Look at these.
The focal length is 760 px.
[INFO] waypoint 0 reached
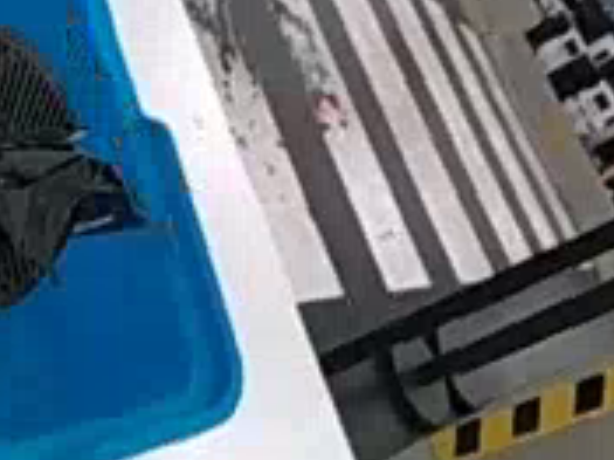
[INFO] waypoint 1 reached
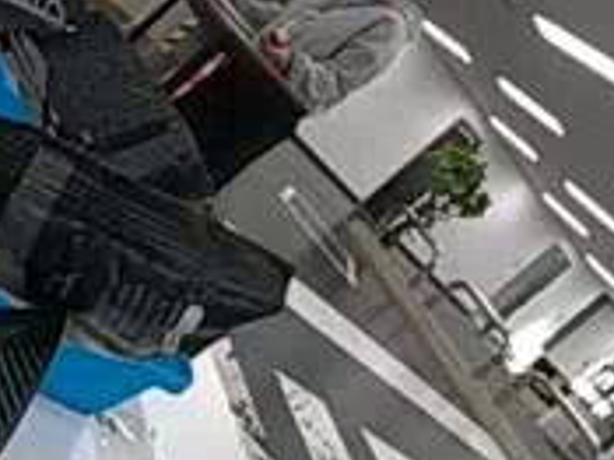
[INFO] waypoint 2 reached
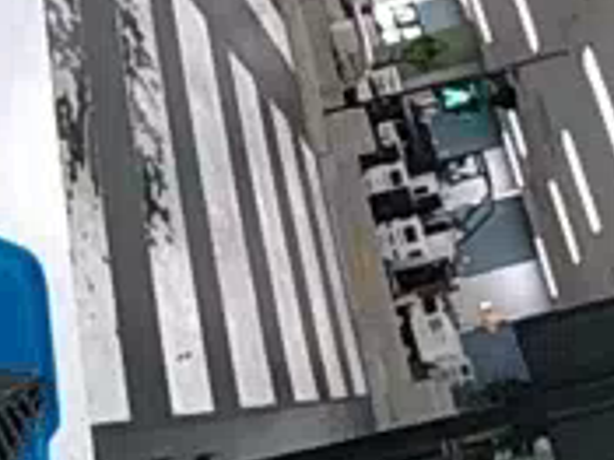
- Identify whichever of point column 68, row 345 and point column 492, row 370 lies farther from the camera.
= point column 492, row 370
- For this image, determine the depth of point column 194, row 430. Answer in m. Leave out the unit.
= 2.87
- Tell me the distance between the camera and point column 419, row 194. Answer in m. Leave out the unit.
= 9.87
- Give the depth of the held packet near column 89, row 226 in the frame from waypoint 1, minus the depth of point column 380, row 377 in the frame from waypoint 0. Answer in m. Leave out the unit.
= -2.05
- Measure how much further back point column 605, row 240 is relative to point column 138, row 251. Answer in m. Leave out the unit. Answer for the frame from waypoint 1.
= 7.84
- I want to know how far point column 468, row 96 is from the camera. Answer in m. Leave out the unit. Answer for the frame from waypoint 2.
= 7.14
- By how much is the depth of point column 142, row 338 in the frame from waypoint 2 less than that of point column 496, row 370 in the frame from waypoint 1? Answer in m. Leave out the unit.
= 5.21
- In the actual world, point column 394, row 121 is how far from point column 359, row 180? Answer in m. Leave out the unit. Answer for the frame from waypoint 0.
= 0.75
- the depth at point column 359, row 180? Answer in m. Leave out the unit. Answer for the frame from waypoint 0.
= 2.73
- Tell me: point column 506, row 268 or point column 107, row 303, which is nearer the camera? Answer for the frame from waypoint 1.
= point column 107, row 303
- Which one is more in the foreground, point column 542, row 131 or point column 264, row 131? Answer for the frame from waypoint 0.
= point column 264, row 131
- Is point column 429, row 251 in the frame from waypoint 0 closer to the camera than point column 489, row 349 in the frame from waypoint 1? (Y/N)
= Y
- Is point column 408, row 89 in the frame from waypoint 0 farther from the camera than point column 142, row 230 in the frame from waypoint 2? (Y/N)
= Y
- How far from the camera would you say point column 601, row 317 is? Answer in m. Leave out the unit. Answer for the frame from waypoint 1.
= 8.19
